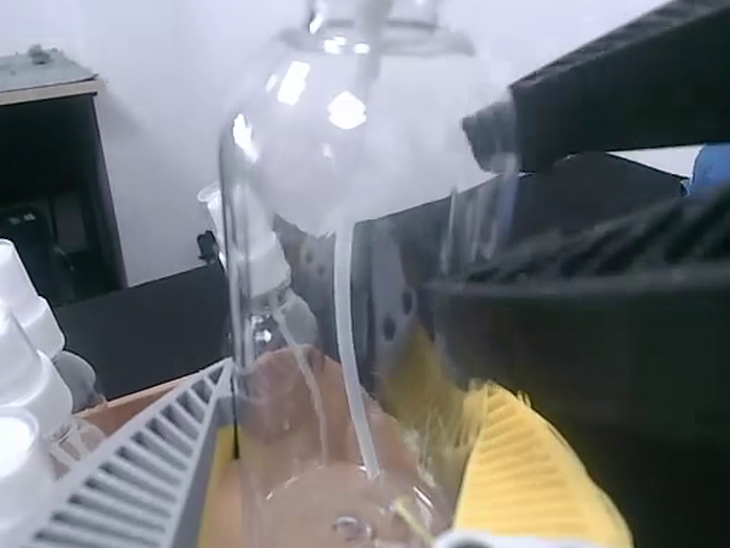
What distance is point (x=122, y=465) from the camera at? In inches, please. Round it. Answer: 4 in
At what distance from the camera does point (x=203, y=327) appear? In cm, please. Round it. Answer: 46 cm
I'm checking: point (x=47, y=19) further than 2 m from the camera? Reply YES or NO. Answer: NO
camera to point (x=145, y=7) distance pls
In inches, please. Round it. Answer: 59 in
